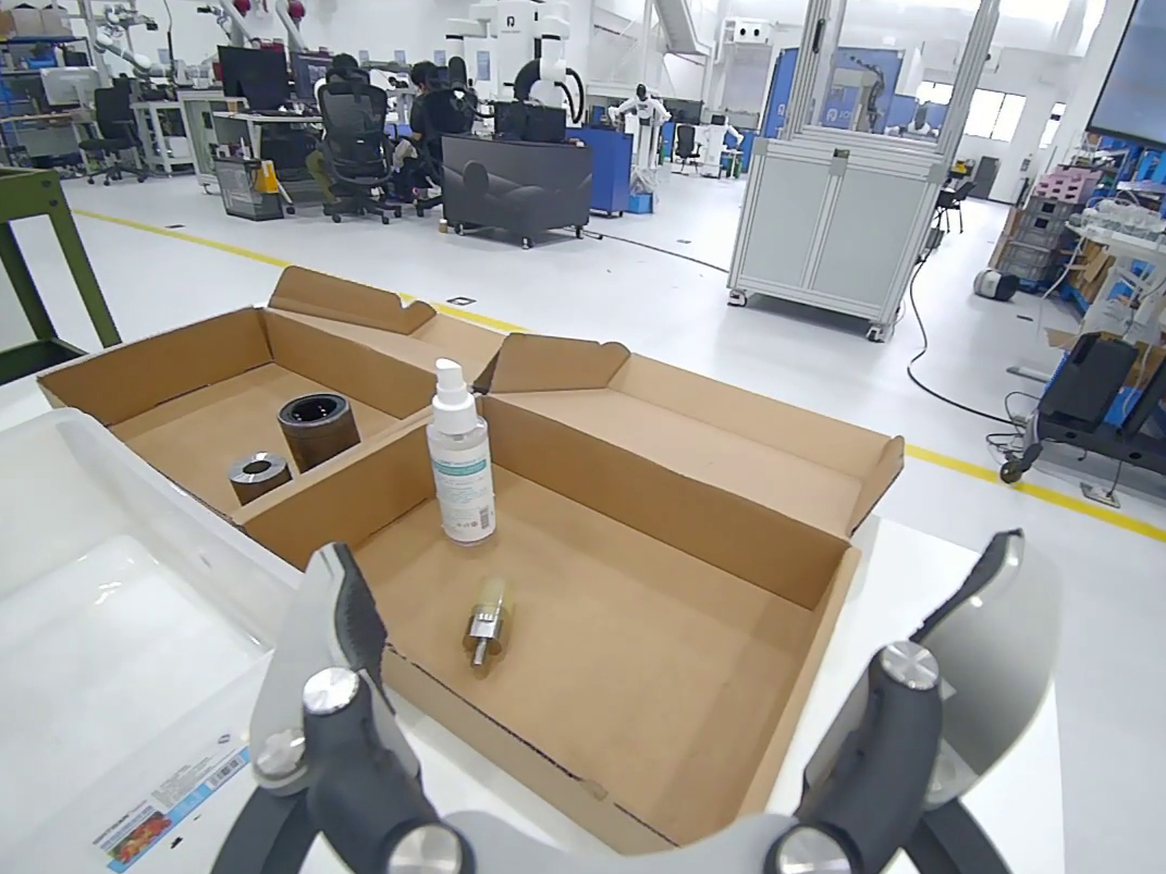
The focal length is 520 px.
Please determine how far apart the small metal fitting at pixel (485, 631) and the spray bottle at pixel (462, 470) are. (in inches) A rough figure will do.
Roughly 5 inches.
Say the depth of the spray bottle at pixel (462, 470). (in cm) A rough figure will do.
37 centimetres from the camera.
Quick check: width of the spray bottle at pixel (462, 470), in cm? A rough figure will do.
roughly 4 centimetres
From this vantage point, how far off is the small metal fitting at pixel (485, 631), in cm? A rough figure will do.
It's 33 centimetres away.
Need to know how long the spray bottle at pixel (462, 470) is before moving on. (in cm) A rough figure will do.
Around 14 centimetres long.
